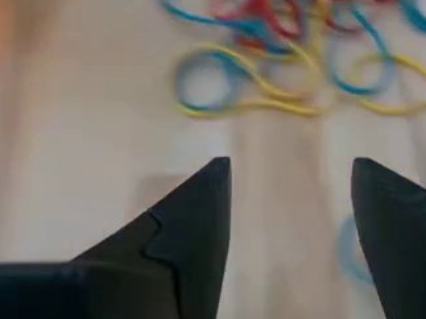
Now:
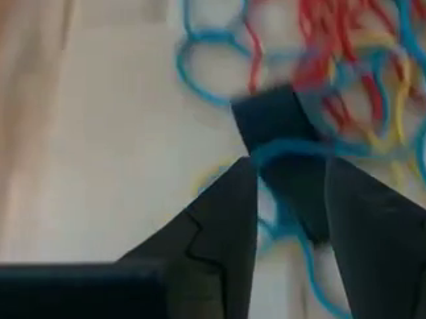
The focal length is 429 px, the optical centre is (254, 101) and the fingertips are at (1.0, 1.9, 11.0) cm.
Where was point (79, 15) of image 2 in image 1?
out of view
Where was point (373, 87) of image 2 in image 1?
[299, 13]
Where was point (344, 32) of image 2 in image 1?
out of view
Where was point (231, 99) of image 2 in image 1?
[198, 16]
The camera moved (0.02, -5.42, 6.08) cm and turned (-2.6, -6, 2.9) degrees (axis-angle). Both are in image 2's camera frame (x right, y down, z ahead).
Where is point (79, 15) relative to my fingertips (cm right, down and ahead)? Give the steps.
Match in image 1: out of view, so can't triangulate
Depth by eye ≈ 18.8 cm
Right of the camera = (x − centre x) × depth / focal length = (79 − 254) × 18.8 / 429 = -7.7 cm
Down from the camera = (y − centre y) × depth / focal length = (15 − 101) × 18.8 / 429 = -3.8 cm
From the fingertips = (right, down, depth) − fingertips = (-7.7, -3.8, 18.8) − (1.0, 1.9, 11.0) = (-8.7, -5.7, 7.8) cm
Is that point where the fingertips would close? no
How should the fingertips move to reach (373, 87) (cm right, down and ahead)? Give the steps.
Match in image 1: (299, 13)
Lens distortion: small
With the camera's turn undone = (299, 13) rotated by (2.6, 6, -2.9) degrees = (341, -13)
Parallax in y = -13 − 87 = -100 px
Pixels from centre = -13 − 101 = -114 px
Depth = (focal length × move down − pixels from centre × move ahead) / parallax = (429 × (-5.42) − (-114) × 6.08) / (-100) = (-2325.18 − (-693.12)) / (-100) = -1632.06 / (-100) = 16.3 cm
Right of the camera = (x − centre x) × depth / focal length = (373 − 254) × 16.3 / 429 = 4.5 cm
Down from the camera = (y − centre y) × depth / focal length = (87 − 101) × 16.3 / 429 = -0.5 cm
From the fingertips = (right, down, depth) − fingertips = (4.5, -0.5, 16.3) − (1.0, 1.9, 11.0) = (3.5, -2.4, 5.3) cm
Is that point where the fingertips would close? no
